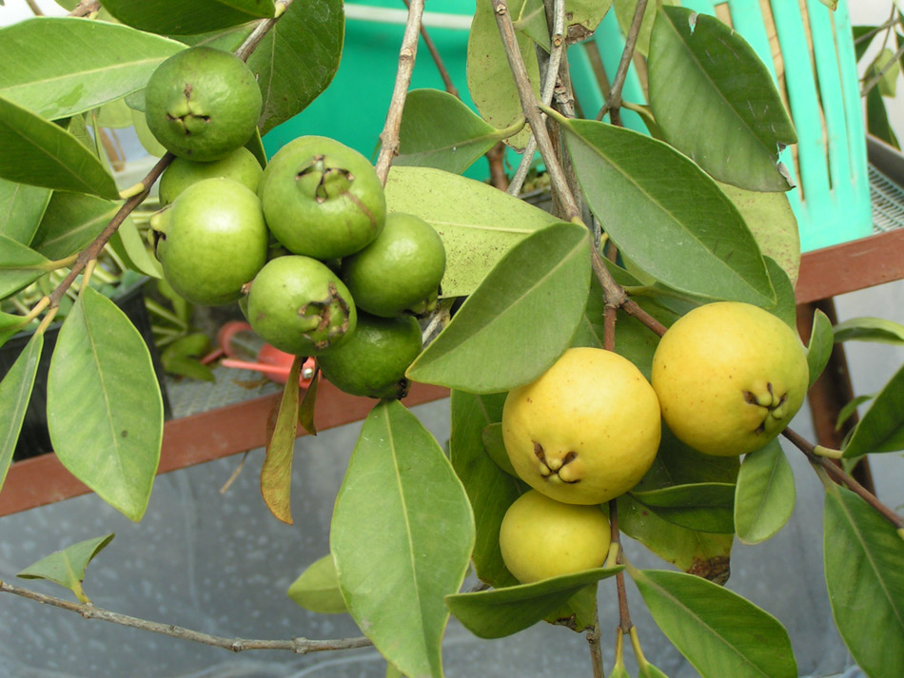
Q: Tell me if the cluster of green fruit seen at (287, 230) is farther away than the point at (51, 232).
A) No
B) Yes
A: A
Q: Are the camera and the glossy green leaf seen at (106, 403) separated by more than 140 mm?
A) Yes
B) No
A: A
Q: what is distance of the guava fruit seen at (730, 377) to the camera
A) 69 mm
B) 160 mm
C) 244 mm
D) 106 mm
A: C
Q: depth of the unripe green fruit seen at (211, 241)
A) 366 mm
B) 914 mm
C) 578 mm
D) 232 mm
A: D
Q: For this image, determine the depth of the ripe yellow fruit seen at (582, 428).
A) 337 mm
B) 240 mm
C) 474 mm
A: B
